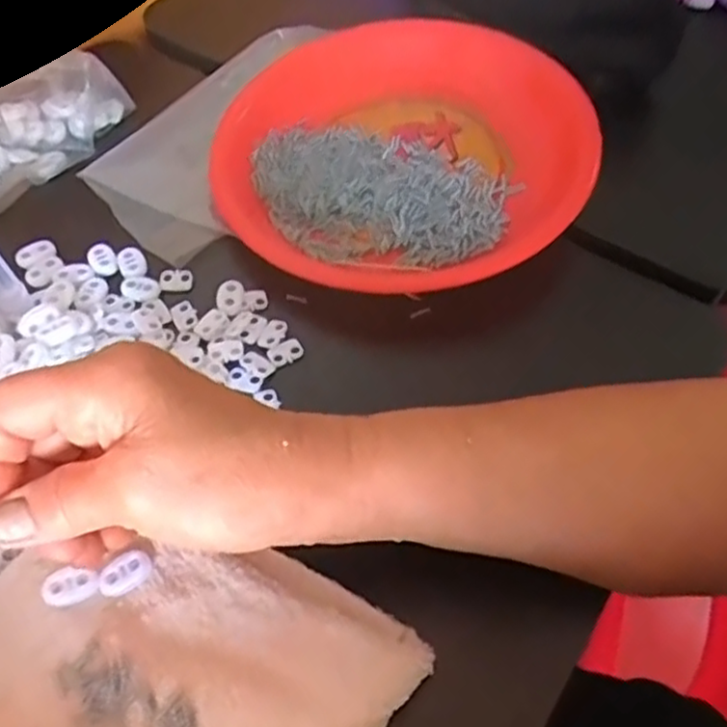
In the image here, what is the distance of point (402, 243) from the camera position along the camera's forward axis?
412 millimetres

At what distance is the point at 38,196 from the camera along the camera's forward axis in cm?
44.7

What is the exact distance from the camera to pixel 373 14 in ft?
2.092

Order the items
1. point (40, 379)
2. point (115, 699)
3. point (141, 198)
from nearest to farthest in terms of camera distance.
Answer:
point (40, 379) < point (115, 699) < point (141, 198)

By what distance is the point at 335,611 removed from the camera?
289 mm

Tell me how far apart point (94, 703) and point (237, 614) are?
6.1cm

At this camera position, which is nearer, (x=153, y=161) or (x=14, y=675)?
(x=14, y=675)

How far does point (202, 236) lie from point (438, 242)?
138 mm

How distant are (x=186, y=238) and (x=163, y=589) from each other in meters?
0.208

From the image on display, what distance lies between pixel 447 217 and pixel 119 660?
0.283m

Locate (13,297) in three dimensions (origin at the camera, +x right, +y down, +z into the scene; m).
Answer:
(-0.180, -0.034, 0.369)

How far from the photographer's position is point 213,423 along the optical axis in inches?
9.03

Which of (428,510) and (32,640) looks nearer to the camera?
(428,510)

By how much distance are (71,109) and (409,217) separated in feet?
0.802

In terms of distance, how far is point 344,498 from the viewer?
0.244 metres

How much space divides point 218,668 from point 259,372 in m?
0.149

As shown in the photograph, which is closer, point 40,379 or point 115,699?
point 40,379

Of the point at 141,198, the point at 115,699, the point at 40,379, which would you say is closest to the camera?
the point at 40,379

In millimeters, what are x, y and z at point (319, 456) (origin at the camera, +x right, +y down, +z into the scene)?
(-15, 31, 241)

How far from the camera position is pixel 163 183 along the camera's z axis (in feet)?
1.478

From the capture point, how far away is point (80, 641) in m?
0.286

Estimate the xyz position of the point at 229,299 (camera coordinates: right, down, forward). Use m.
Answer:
(-0.074, -0.035, 0.397)

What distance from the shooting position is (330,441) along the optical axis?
0.246m
